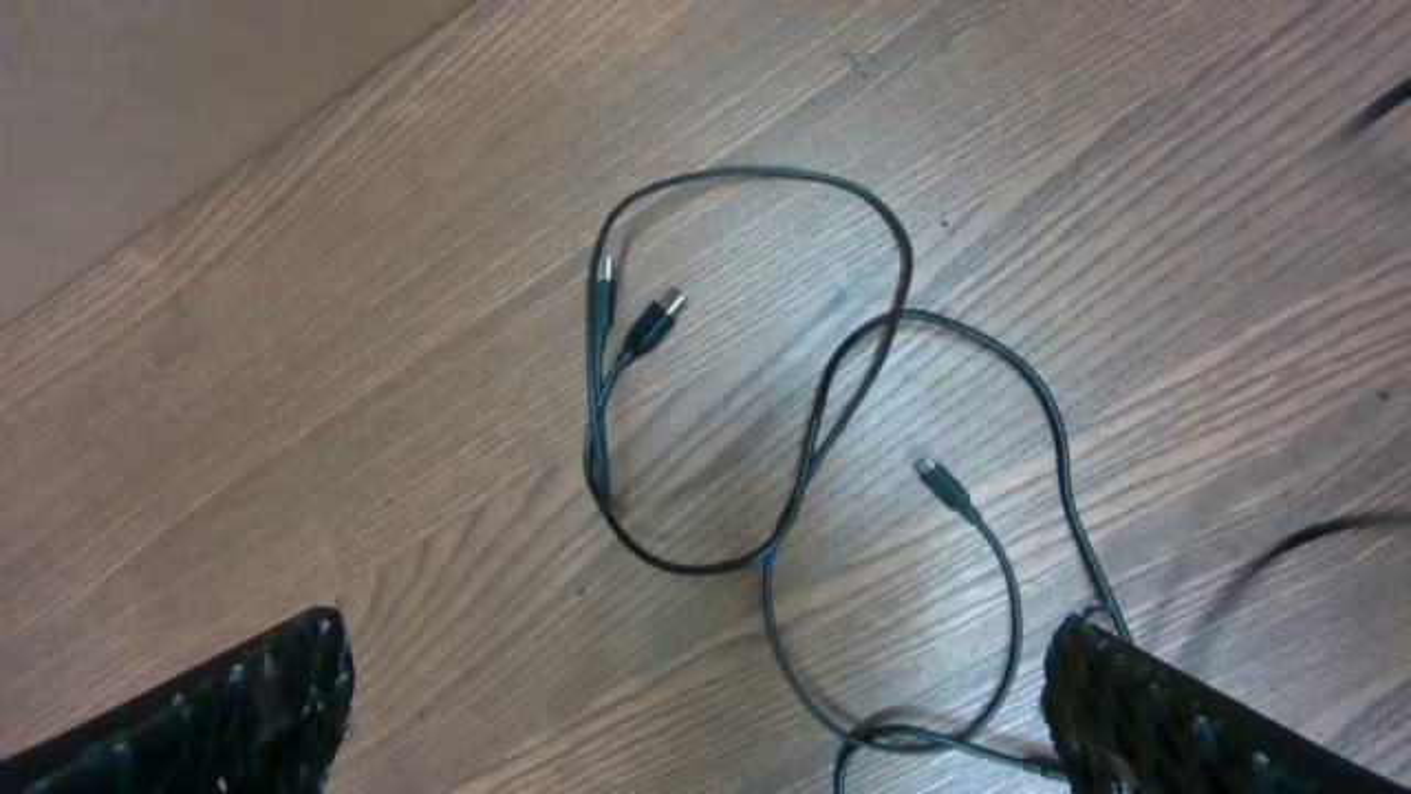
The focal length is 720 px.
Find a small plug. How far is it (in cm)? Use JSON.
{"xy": [653, 323], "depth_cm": 37.7}
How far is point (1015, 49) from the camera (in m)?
0.36
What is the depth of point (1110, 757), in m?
0.08
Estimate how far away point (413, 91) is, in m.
0.41
